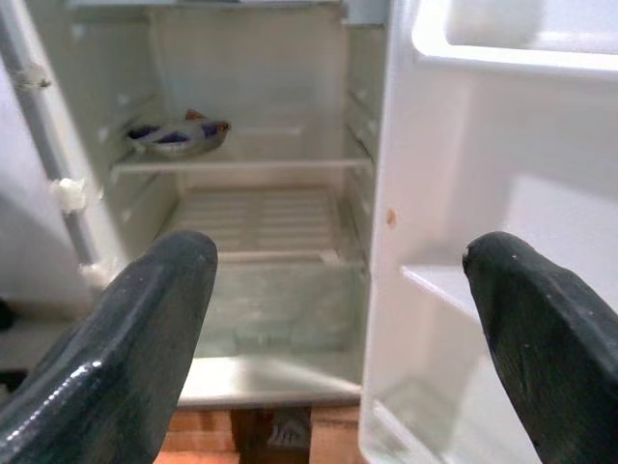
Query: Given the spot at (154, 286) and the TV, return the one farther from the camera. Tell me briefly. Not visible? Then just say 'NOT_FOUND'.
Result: NOT_FOUND
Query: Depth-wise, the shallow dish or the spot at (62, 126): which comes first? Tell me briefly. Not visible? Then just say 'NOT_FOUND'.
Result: The spot at (62, 126) sits closer.
